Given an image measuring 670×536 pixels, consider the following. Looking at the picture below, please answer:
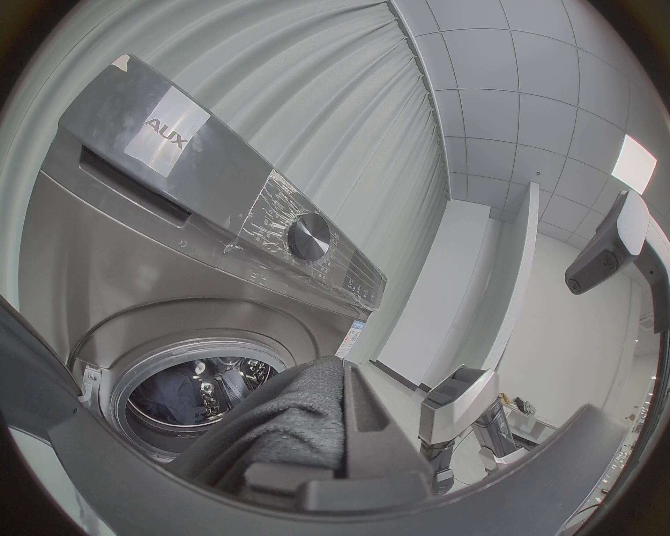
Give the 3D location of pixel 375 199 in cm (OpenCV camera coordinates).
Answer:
(27.6, -46.3, 116.4)

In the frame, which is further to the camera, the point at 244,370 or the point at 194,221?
the point at 244,370

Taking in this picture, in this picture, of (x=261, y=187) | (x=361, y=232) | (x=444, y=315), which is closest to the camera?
(x=261, y=187)

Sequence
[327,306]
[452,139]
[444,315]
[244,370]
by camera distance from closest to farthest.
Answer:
[327,306], [244,370], [452,139], [444,315]

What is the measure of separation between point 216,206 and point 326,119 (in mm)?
880

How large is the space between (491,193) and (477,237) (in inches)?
27.16

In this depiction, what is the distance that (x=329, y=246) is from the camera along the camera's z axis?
265 mm

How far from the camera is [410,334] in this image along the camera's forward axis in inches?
90.25

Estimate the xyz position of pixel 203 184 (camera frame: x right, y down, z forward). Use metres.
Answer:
(-0.112, -0.071, 0.126)

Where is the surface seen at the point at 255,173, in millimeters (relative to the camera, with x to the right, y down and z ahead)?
(-79, -95, 162)

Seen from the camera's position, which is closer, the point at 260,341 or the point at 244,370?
the point at 260,341

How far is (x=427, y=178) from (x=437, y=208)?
70.9cm

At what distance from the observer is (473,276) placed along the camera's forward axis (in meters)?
2.199

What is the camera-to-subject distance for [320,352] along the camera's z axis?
34.5cm

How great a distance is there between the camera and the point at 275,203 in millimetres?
187

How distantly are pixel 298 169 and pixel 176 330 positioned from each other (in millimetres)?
760

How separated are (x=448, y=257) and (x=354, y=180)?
82.94 inches

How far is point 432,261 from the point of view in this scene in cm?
245.8

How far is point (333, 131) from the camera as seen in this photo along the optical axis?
2.518ft

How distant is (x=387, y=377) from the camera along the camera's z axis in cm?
219.4

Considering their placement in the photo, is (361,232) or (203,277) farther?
(361,232)

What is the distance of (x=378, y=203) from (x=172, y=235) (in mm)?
1244

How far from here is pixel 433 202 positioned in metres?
2.106
